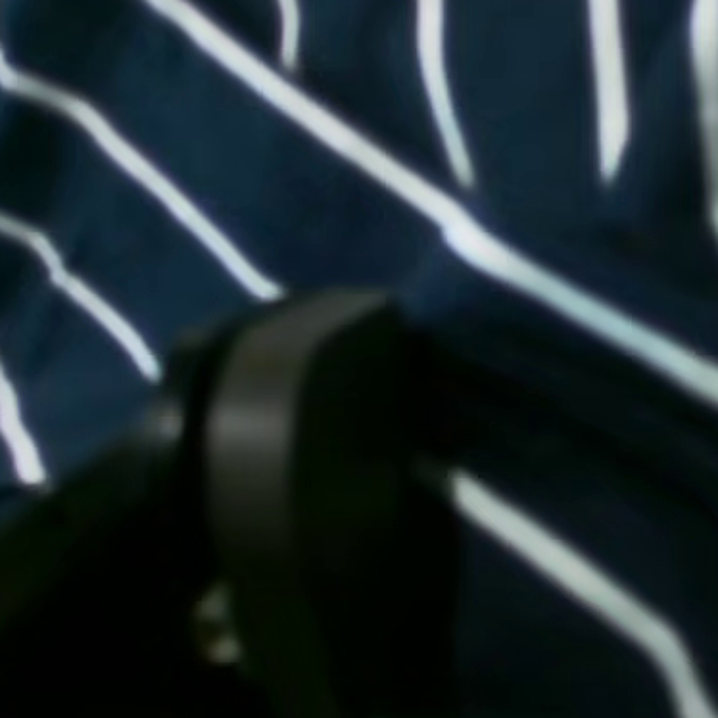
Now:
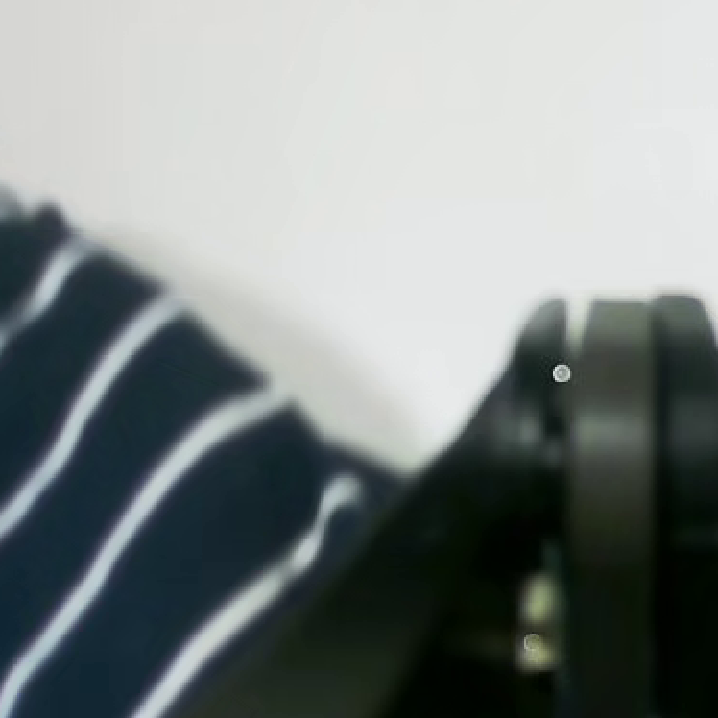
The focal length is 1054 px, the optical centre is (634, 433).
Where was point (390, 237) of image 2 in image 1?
out of view
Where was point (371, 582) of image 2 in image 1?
on the gripper
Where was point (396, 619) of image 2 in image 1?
on the gripper
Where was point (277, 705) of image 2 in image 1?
on the gripper
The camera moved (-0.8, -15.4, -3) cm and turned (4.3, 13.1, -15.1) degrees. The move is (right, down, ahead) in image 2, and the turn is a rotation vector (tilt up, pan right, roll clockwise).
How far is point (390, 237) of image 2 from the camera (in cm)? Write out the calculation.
Same point in image 1: out of view, so can't triangulate
Depth by eye ≈ 21.4 cm
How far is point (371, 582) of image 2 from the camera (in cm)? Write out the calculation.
Same point in image 1: it moves with the camera, so can't triangulate
Depth by eye ≈ 7.7 cm
